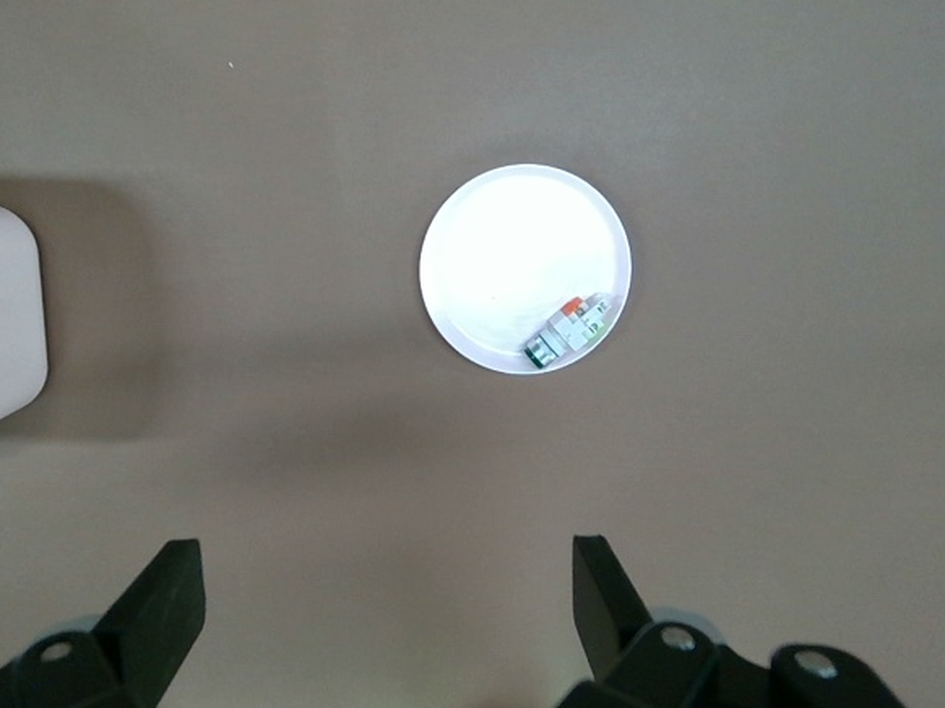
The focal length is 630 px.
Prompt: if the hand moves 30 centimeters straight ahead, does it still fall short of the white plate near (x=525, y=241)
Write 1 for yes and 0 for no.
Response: 1

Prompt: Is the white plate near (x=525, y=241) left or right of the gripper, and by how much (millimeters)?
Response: Right: 100 millimeters.

